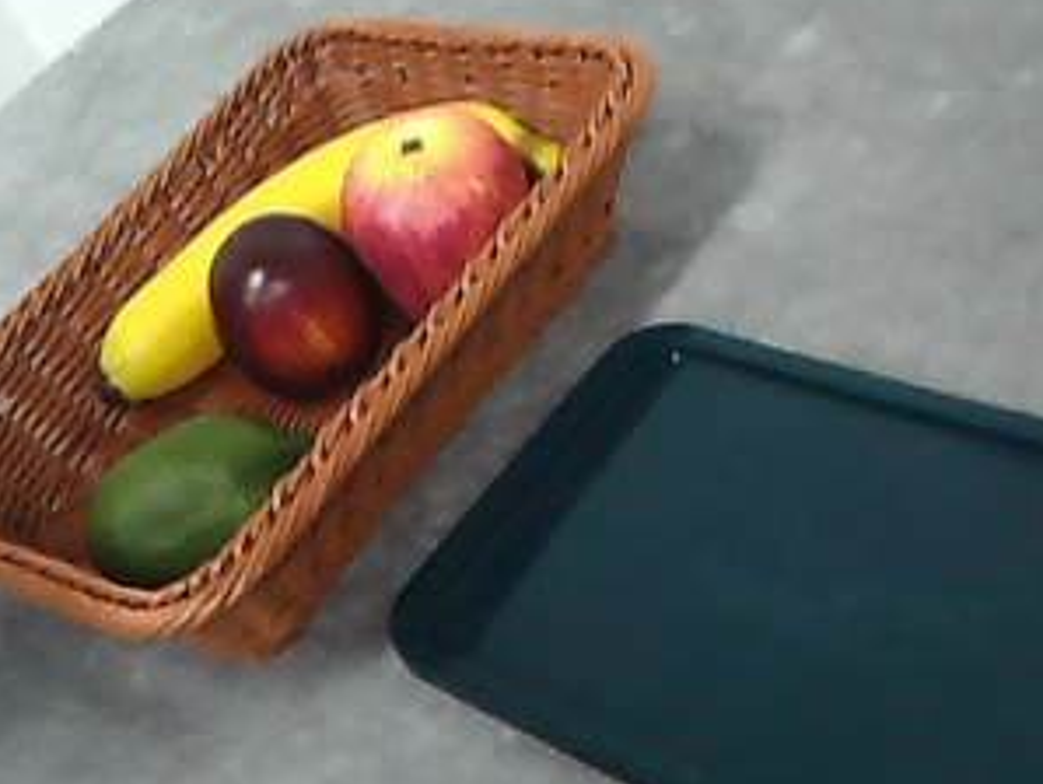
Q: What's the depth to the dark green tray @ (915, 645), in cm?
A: 44.6 cm
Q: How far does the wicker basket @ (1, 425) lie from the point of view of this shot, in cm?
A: 59.4 cm
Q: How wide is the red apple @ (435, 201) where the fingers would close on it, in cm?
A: 6.7 cm
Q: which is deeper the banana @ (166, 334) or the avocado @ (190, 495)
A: the banana
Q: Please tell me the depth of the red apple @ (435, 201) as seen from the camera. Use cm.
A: 54.8 cm
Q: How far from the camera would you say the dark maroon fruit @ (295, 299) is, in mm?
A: 555 mm
